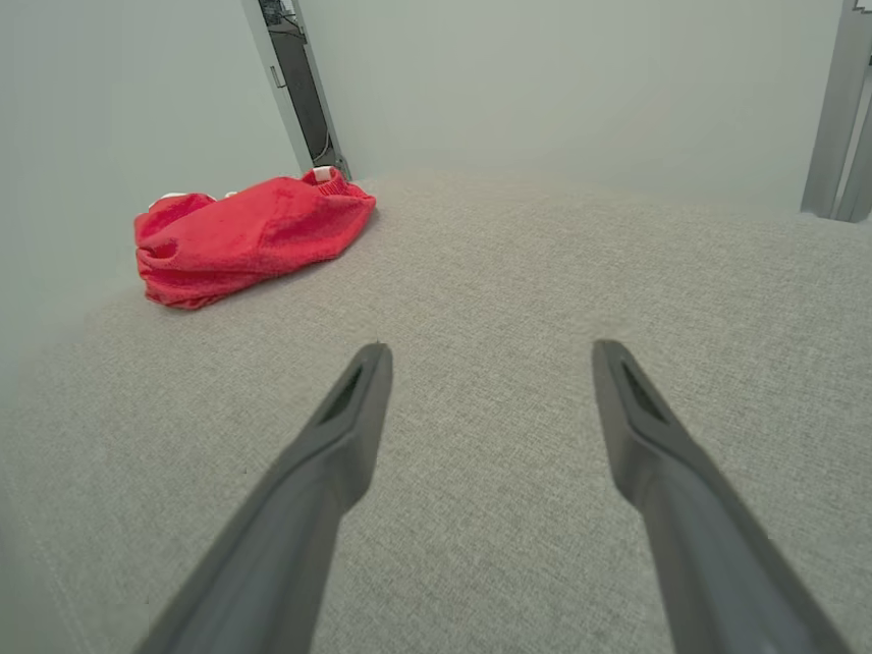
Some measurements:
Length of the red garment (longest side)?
About 18.2 centimeters.

